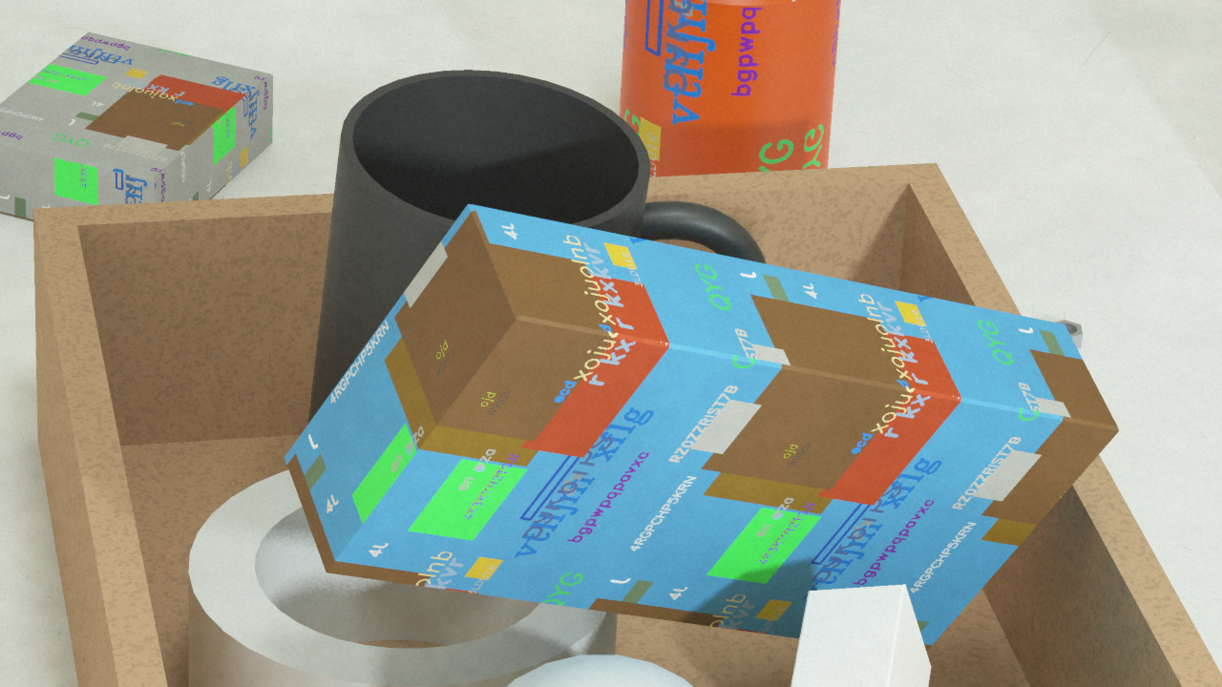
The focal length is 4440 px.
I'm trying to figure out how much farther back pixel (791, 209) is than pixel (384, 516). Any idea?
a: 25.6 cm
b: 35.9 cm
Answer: a
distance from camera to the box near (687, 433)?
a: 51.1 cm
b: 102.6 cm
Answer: b
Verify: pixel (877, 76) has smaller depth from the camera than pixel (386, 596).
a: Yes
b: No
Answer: b
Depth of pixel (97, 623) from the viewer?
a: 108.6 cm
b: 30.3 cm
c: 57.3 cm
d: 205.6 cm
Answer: a
